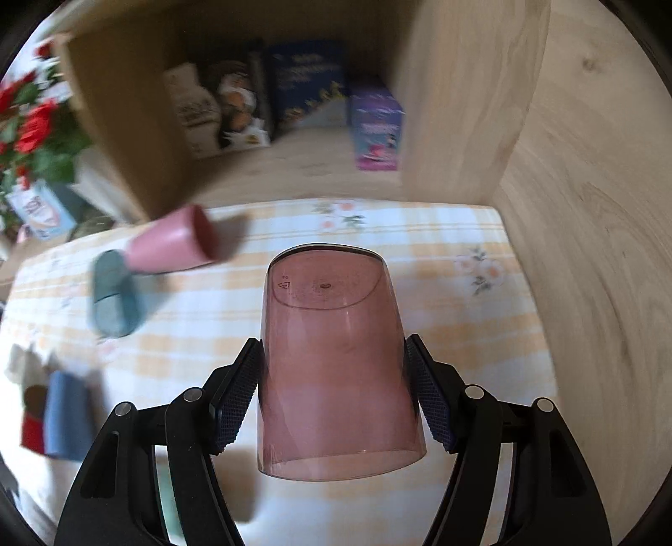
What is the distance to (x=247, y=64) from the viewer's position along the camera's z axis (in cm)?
31.7

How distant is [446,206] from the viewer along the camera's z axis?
325mm

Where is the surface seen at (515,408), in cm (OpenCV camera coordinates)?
(6.2, 4.4, 6.3)

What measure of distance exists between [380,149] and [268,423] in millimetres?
403

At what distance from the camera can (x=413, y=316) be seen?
0.25 meters

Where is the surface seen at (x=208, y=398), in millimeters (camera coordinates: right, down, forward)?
(-39, 38, 69)

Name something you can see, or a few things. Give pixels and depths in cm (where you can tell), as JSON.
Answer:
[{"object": "brown cup", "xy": [336, 361], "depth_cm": 8.7}, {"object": "pink cup", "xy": [172, 242], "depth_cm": 23.7}, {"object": "teal cup", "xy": [114, 294], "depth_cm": 21.0}, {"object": "tabletop", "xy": [454, 319], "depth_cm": 24.3}, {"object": "wooden side panel", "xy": [588, 210]}]

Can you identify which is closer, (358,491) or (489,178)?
(358,491)

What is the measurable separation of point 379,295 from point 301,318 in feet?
0.11

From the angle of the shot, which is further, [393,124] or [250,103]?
[250,103]

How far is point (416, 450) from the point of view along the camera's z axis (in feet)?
0.25

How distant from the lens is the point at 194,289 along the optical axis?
273 millimetres

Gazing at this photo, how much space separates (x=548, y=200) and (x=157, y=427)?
0.36 meters

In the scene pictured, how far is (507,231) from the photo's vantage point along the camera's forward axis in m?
0.30

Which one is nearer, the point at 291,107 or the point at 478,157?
the point at 478,157

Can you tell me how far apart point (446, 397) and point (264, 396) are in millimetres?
66

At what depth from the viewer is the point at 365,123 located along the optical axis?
334mm

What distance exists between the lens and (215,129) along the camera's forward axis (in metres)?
0.42
